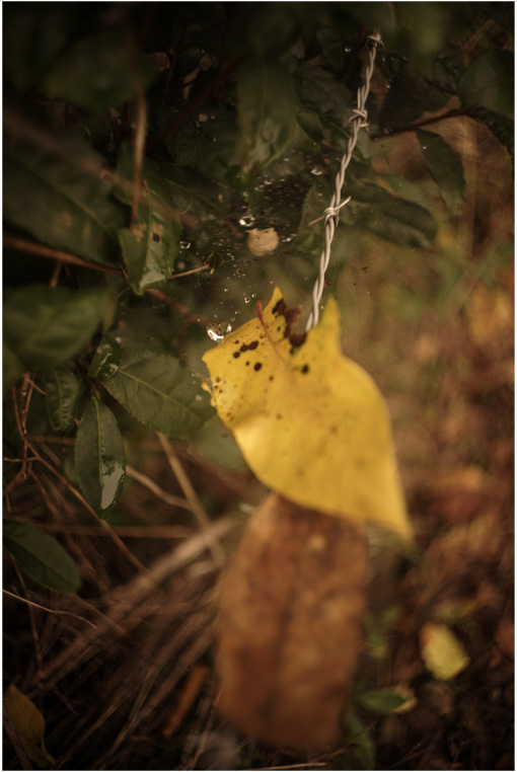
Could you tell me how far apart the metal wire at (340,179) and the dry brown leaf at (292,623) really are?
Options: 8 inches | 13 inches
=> 8 inches
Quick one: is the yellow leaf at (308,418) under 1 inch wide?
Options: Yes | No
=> No
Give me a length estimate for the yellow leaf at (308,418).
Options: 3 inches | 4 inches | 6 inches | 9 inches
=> 4 inches
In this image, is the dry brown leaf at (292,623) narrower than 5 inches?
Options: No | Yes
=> Yes
